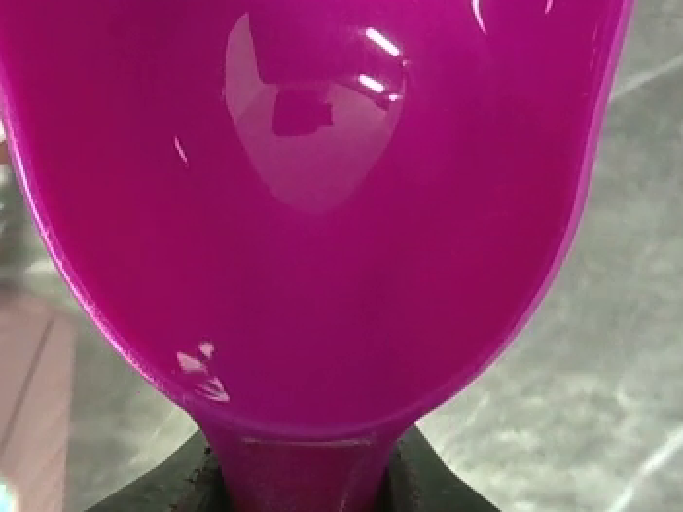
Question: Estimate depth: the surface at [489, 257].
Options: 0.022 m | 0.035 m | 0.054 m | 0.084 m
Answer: 0.084 m

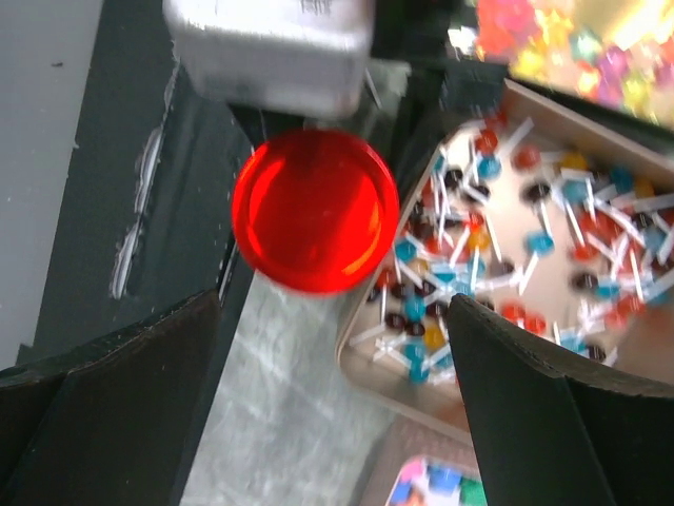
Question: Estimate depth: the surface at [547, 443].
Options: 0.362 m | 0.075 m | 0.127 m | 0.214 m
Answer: 0.075 m

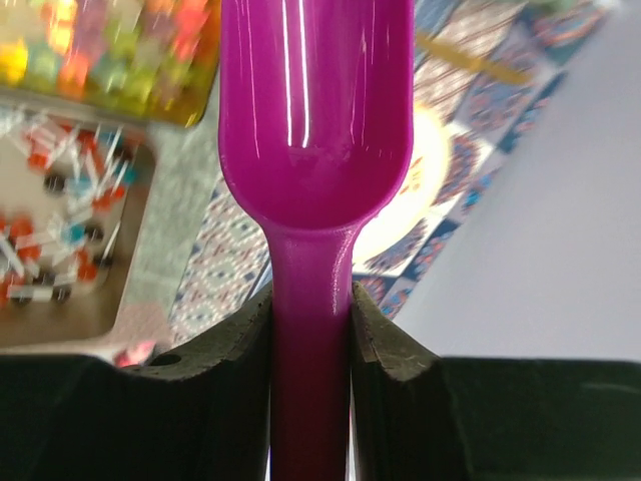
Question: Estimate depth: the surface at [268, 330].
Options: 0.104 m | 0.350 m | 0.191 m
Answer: 0.104 m

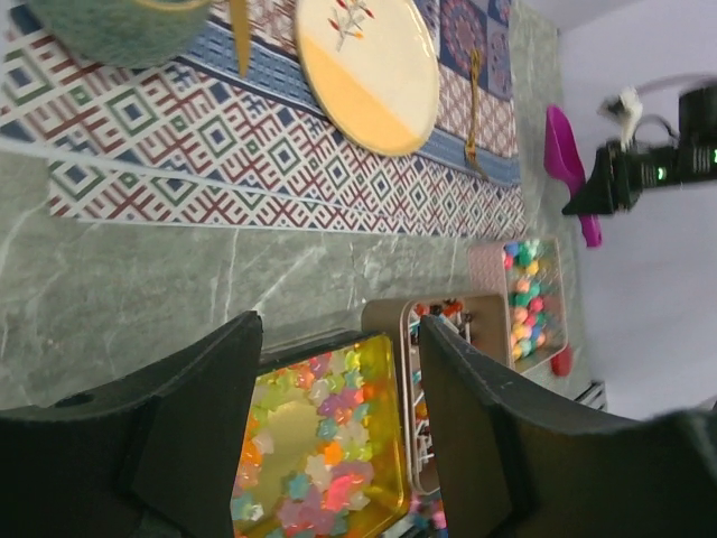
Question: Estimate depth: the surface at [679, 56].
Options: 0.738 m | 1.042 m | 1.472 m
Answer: 0.738 m

